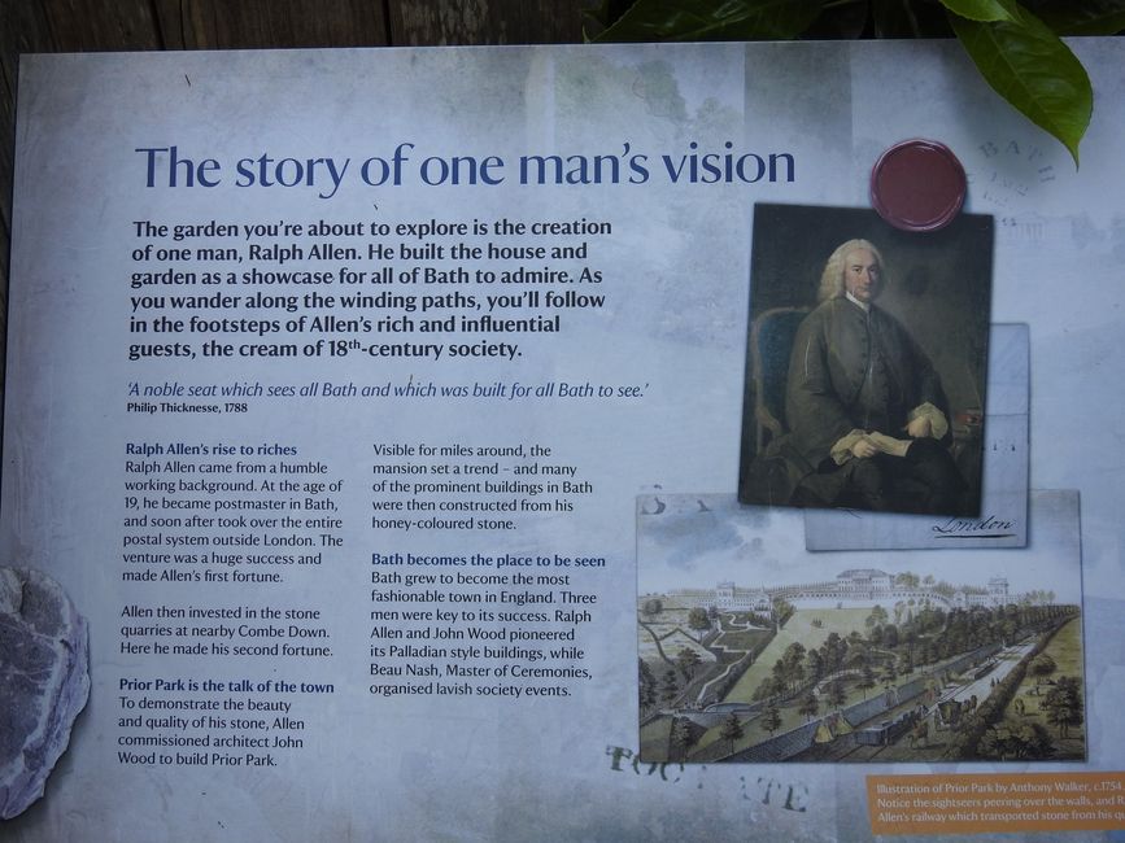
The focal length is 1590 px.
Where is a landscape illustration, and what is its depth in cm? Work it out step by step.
Position in the image: (851, 643)
Edges: (637, 628), (1081, 663)
Size in the image = sqrt((1081 - 637)**2 + (663 - 628)**2) = 445 px
True size ~ 21.0 cm
Depth = focal length * true size / size in the image = 1590 * 21.0 / 445 = 75.0 cm
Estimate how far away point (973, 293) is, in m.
0.758
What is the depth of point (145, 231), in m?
0.771
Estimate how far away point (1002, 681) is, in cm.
75.0
